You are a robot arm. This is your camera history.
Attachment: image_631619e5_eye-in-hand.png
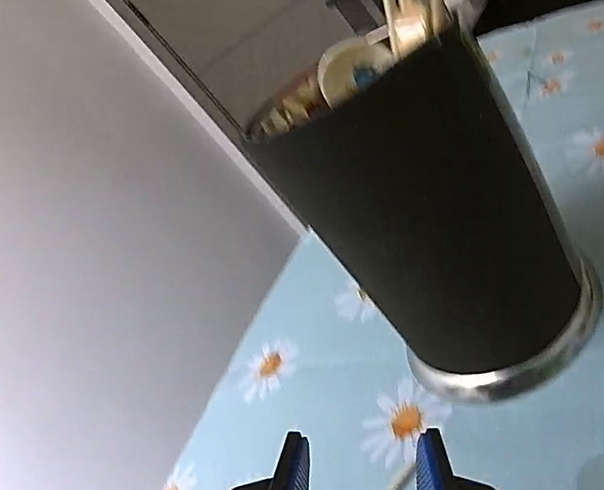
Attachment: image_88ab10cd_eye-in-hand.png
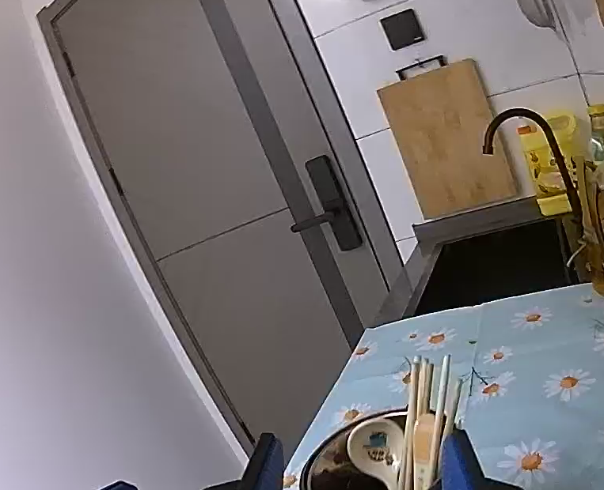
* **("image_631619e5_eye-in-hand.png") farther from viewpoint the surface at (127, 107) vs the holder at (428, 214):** the surface at (127, 107)
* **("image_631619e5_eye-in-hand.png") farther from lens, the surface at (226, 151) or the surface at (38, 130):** the surface at (226, 151)
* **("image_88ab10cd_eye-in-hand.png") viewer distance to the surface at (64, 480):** 1.25 metres
